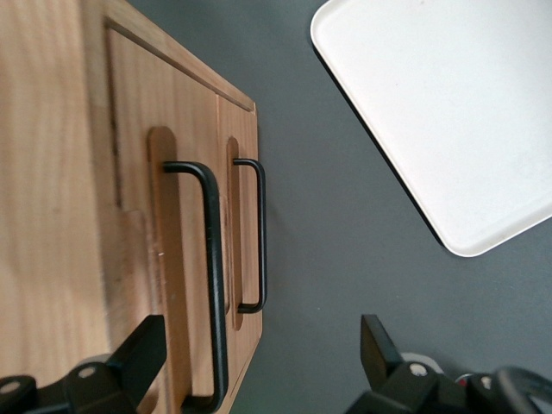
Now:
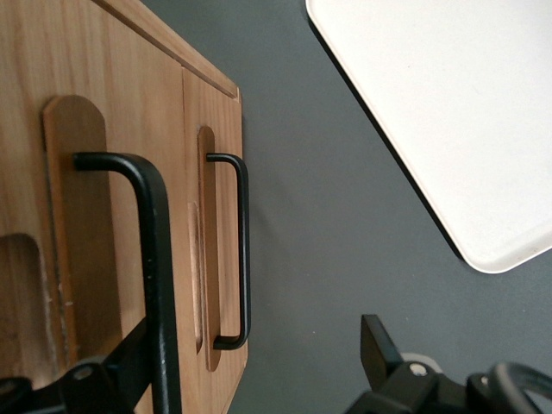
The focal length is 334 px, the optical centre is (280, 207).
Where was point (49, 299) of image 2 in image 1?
[151, 251]
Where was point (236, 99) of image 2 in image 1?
[253, 112]
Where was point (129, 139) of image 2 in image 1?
[188, 151]
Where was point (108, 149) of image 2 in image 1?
[177, 158]
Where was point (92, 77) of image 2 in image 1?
[170, 113]
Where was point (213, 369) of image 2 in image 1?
[237, 329]
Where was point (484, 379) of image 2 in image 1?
on the gripper
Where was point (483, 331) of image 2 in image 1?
[462, 307]
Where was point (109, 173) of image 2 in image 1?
[179, 174]
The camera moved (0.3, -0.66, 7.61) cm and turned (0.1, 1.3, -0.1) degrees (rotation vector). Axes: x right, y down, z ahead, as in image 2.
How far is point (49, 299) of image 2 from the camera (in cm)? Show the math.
In image 1: (151, 251)
Lens distortion: small
Corrected for the turn = (151, 251) rotated by (-0.1, -1.3, 0.1) degrees = (142, 252)
Shift in x = 142 − 49 = 93 px
Pixels from centre = 142 − 280 = -138 px
Depth = (focal length × move right − pixels from centre × move ahead) ÷ shift = (334 × 0.3 − (-138) × 7.61) ÷ 93 = (100.2 − (-1050.18)) ÷ 93 = 1150.38 ÷ 93 = 12.4 cm
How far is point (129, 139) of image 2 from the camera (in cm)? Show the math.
In image 1: (188, 151)
Lens distortion: small
Corrected for the turn = (188, 151) rotated by (-0.1, -1.3, 0.1) degrees = (180, 151)
Shift in x = 180 − 129 = 51 px
Pixels from centre = 180 − 280 = -100 px
Depth = (focal length × move right − pixels from centre × move ahead) ÷ shift = (334 × 0.3 − (-100) × 7.61) ÷ 51 = (100.2 − (-761)) ÷ 51 = 861.2 ÷ 51 = 16.9 cm
